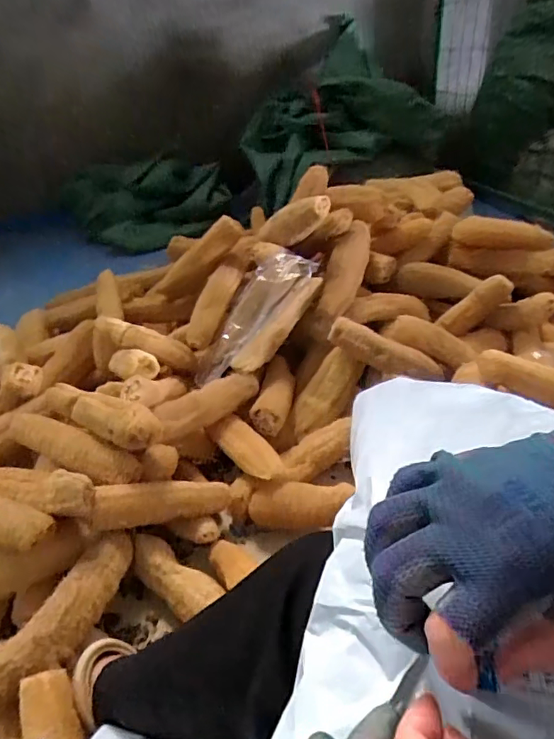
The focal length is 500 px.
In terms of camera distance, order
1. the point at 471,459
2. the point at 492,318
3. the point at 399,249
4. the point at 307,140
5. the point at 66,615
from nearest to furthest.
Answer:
the point at 471,459
the point at 66,615
the point at 492,318
the point at 399,249
the point at 307,140

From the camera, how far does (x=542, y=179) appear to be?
1.95 m

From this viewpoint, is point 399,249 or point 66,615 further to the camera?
point 399,249

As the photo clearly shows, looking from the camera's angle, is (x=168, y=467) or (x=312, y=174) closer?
(x=168, y=467)

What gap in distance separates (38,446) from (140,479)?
0.19 meters

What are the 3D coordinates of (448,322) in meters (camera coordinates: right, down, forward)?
(0.383, -0.105, 1.123)

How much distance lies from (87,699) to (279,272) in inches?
30.30

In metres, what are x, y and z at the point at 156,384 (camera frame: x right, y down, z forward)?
(-0.224, 0.027, 0.942)

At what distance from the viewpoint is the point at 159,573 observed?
74.4 cm

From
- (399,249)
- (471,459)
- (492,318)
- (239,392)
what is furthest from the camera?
(399,249)

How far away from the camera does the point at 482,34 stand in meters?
2.25

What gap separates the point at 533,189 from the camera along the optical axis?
1959 millimetres

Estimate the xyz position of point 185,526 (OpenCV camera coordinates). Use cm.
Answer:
(-14.6, 25.2, 81.0)

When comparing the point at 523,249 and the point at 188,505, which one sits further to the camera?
the point at 523,249

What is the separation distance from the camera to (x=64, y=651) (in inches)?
24.10

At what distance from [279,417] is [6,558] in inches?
18.96

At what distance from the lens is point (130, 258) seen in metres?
2.38

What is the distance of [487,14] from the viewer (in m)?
2.22

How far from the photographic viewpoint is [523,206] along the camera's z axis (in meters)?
2.00

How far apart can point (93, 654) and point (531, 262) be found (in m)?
1.25

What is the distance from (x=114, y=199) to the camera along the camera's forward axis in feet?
8.33

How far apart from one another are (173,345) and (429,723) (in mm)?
919

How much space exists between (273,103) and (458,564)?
102.05 inches
